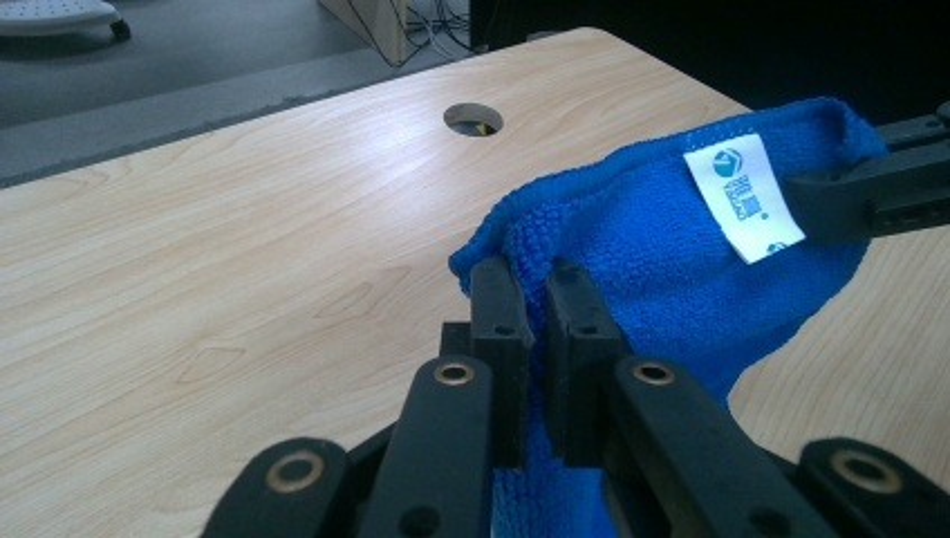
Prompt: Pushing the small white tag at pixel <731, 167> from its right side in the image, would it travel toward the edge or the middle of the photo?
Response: the middle

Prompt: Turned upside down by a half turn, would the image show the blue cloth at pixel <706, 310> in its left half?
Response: yes

